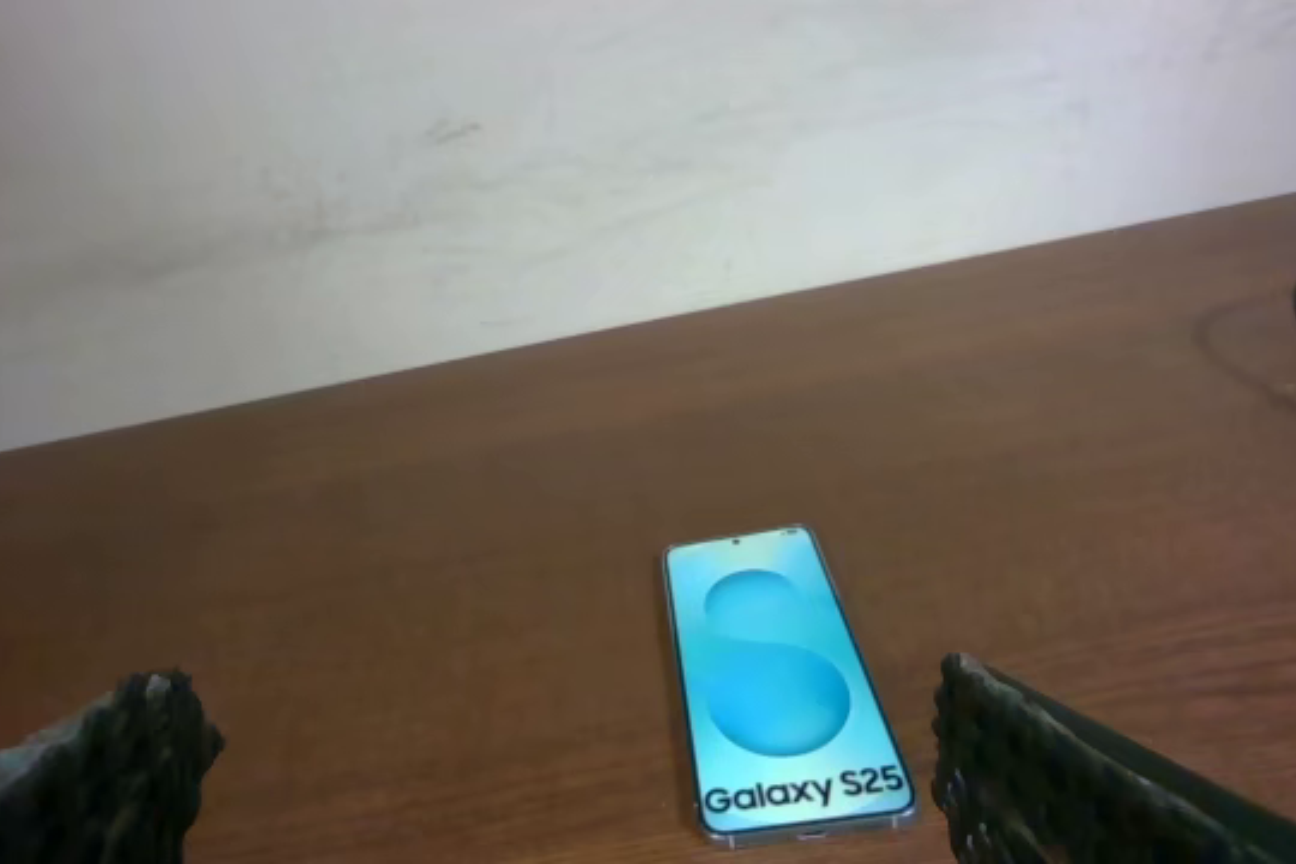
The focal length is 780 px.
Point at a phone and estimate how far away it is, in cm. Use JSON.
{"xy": [802, 778], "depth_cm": 25.7}
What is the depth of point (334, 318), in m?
0.609
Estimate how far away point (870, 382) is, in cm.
48.2
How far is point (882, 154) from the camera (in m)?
0.571
